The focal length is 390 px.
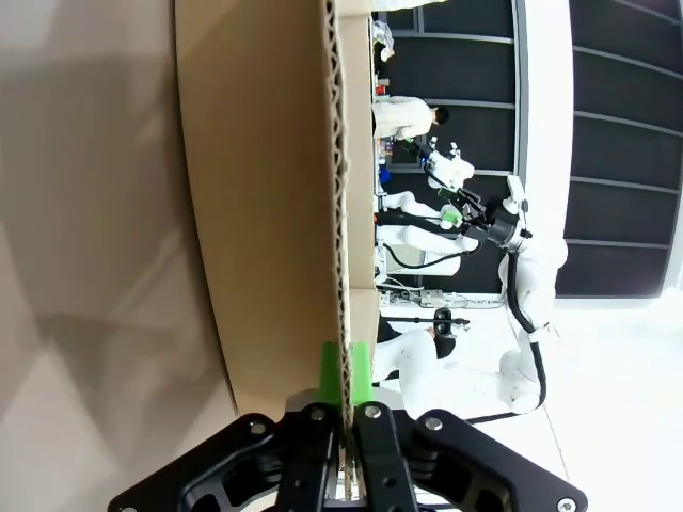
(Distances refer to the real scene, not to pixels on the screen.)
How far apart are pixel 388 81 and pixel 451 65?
77.5 centimetres

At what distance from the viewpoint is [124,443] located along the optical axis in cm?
16.3

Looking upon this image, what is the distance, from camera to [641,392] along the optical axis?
313.3 cm

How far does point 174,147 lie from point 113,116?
2.31 inches

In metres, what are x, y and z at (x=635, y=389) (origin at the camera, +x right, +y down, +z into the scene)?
(3.227, 1.404, 3.187)

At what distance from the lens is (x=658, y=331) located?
3.977m

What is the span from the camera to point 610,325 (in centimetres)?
432.0

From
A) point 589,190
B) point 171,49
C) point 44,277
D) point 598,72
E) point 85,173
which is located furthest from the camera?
point 589,190

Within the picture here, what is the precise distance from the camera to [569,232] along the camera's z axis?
4461 mm

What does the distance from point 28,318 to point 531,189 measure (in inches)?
190.64

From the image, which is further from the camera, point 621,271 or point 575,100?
point 621,271

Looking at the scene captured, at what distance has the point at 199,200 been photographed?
219mm

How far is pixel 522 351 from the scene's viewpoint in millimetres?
1031

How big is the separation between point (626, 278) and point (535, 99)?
3.037 m

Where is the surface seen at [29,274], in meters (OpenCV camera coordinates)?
(-0.118, 0.005, 0.113)

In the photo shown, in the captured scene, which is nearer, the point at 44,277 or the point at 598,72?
the point at 44,277

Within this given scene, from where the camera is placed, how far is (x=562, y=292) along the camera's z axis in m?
4.846

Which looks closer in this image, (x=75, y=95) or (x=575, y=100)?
(x=75, y=95)

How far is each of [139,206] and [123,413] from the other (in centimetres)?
10.9

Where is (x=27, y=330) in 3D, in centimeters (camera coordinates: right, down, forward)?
(-11.9, 2.6, 11.1)

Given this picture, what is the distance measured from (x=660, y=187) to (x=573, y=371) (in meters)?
2.899

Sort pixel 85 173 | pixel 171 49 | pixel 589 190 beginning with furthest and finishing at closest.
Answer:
pixel 589 190 > pixel 171 49 > pixel 85 173

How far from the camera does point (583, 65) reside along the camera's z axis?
3.529m
